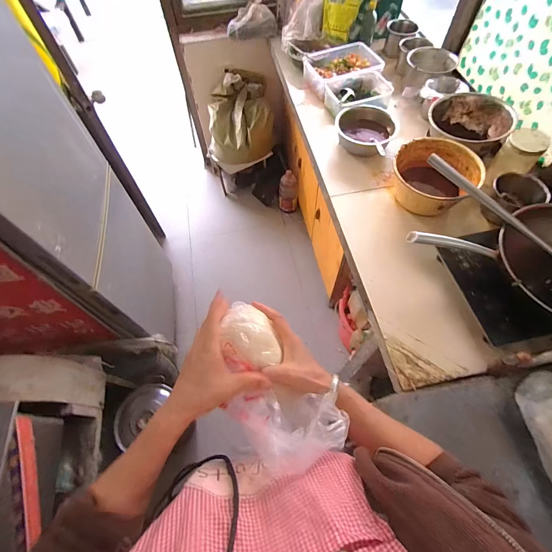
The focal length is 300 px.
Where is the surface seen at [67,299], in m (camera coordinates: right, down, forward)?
(-0.629, 0.070, 0.921)

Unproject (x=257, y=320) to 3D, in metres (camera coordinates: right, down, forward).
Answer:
(-0.028, 0.068, 0.460)

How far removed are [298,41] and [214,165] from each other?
3.149 ft

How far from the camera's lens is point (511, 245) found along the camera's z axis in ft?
2.506

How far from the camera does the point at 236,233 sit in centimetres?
201.6

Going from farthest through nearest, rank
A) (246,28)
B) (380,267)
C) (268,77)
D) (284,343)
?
1. (268,77)
2. (246,28)
3. (380,267)
4. (284,343)

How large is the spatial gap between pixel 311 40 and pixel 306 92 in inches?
10.78

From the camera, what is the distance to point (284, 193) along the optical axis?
6.364 ft

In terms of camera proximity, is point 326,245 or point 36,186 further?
point 326,245

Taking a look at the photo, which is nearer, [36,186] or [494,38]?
[36,186]

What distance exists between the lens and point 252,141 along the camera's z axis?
5.679 ft

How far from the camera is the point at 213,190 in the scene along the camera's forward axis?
2.170m

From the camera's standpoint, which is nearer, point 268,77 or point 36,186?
point 36,186

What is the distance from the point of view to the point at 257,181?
6.620ft

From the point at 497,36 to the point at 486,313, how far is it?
97.7 cm

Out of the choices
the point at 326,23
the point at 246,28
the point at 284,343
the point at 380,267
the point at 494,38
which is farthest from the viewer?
the point at 246,28

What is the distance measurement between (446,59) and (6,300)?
1.708 m

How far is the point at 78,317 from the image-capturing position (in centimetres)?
101.9

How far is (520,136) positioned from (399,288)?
1.874 ft

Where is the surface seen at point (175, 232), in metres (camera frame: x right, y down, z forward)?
(-0.670, -0.289, 2.030)

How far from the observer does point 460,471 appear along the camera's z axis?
0.378 m

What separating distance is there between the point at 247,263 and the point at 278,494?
1.655 meters

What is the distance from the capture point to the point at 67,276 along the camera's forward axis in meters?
0.835
